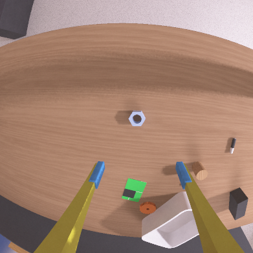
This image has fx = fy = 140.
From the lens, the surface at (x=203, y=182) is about 365 millimetres away.
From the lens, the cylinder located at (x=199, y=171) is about 309 millimetres away.
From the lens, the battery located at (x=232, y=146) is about 313 millimetres away.
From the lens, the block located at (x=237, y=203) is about 309 millimetres away.
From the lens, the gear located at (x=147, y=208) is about 400 millimetres away.
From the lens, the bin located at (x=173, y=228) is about 437 millimetres away.
